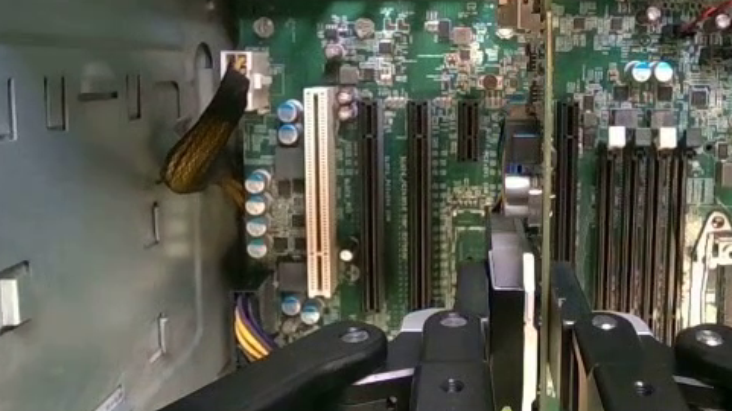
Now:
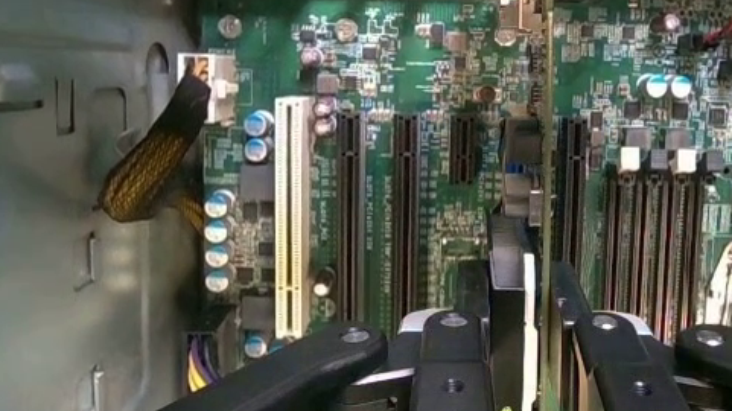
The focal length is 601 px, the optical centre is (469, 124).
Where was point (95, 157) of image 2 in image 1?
[157, 139]
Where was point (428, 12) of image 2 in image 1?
[436, 10]
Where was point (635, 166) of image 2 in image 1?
[622, 143]
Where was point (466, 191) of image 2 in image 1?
[472, 167]
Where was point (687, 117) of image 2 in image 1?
[671, 99]
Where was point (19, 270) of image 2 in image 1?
[103, 228]
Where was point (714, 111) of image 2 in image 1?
[696, 94]
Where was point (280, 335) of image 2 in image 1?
[312, 295]
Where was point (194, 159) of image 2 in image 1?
[234, 143]
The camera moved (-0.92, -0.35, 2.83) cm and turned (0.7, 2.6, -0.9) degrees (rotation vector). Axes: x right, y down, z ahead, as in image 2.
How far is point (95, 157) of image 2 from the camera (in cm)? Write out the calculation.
In image 1: (157, 139)
Lens distortion: small
With the camera's turn undone = (157, 139) rotated by (-0.7, -2.6, 0.9) degrees = (121, 142)
Parallax in x = 121 − 95 = 26 px
Pixels from centre = 121 − 469 = -348 px
Depth = (focal length × move right − pixels from centre × move ahead) ÷ parallax = (601 × (-0.92) − (-348) × 2.83) ÷ 26 = (-552.92 − (-984.84)) ÷ 26 = 431.92 ÷ 26 = 16.6 cm
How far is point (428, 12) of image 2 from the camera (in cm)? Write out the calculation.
In image 1: (436, 10)
Lens distortion: small
With the camera's turn undone = (436, 10) rotated by (-0.7, -2.6, 0.9) degrees = (410, 16)
Parallax in x = 410 − 428 = -18 px
Pixels from centre = 410 − 469 = -59 px
Depth = (focal length × move right − pixels from centre × move ahead) ÷ parallax = (601 × (-0.92) − (-59) × 2.83) ÷ (-18) = (-552.92 − (-166.97)) ÷ (-18) = -385.95 ÷ (-18) = 21.4 cm
